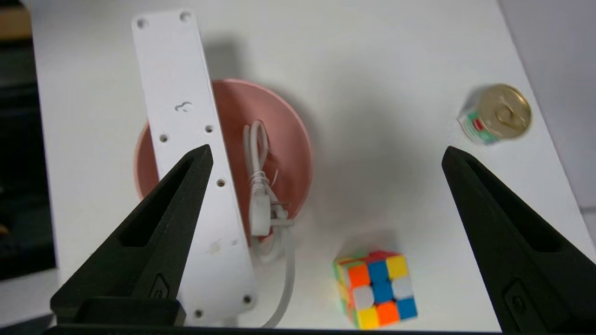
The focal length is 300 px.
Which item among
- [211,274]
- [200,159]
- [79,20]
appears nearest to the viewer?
[200,159]

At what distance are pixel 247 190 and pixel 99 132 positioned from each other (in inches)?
6.71

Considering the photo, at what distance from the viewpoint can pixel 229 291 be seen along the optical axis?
0.210 metres

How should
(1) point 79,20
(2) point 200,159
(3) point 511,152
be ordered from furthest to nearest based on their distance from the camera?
(3) point 511,152, (1) point 79,20, (2) point 200,159

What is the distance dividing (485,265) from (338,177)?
260 mm

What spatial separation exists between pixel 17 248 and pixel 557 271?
0.535 m

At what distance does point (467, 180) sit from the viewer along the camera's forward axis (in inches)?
3.84

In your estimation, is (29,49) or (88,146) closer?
(88,146)

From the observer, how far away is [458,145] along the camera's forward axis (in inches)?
14.83

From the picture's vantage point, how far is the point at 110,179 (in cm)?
31.2

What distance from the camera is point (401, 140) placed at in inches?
14.46

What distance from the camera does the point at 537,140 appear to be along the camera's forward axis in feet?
1.293

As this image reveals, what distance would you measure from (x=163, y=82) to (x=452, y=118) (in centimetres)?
33.6

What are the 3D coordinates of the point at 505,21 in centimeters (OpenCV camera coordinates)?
(29.3, -21.1, 42.6)

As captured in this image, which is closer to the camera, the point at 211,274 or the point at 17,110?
the point at 211,274

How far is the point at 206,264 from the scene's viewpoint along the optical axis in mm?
211

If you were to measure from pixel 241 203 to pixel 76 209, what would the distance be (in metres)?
0.165

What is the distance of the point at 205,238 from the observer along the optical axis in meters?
0.215

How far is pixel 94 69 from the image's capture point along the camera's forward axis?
0.333 metres

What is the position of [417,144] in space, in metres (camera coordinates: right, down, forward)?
(0.144, -0.031, 0.369)

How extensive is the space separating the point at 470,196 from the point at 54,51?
427mm

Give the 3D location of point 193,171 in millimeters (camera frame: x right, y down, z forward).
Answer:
(-36, 1, 101)

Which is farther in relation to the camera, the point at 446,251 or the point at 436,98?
the point at 436,98
